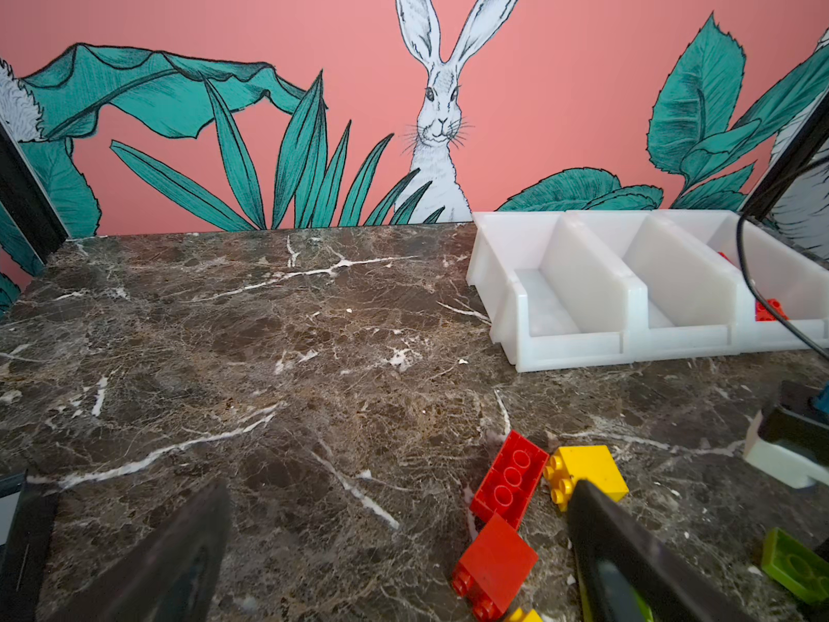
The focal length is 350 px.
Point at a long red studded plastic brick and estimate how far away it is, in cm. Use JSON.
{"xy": [506, 486], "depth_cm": 24.2}
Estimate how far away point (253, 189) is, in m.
0.50
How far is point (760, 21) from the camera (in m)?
0.49
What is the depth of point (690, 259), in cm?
37.8
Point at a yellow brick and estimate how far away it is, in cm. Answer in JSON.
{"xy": [576, 463], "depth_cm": 25.4}
